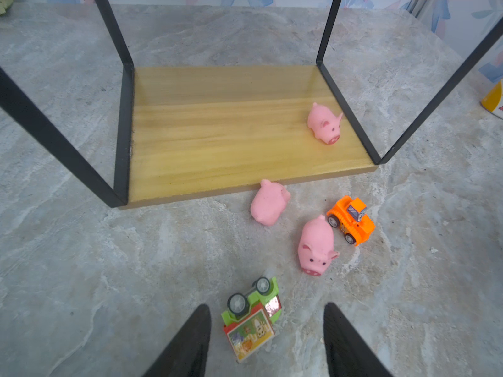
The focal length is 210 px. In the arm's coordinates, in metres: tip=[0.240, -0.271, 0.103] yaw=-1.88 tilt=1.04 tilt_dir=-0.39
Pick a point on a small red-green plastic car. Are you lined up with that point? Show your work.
Small red-green plastic car: at (251, 315)
Where the gripper would land if it went straight down: (253, 324)
Gap right in the picture ≈ -0.002 m
Gap up in the picture ≈ 0.005 m
Picture right, in the arm's axes = (cos(yaw), sin(yaw)) = (cos(-1.88), sin(-1.88)) = (-0.304, -0.953)
Picture up, in the arm's axes = (-sin(yaw), cos(yaw)) = (0.953, -0.304)
Move = gap right × picture right + gap up × picture up = -0.002 × (-0.304, -0.953) + 0.005 × (0.953, -0.304) = (0.005, 0.000) m
Target = tip + move = (0.240, -0.271) + (0.005, 0.000) = (0.245, -0.271) m
Distance to move = √(0.005² + 0.000²) = 0.005 m
Lined up (within 0.02 m)? 0.005 < 0.02, so yes
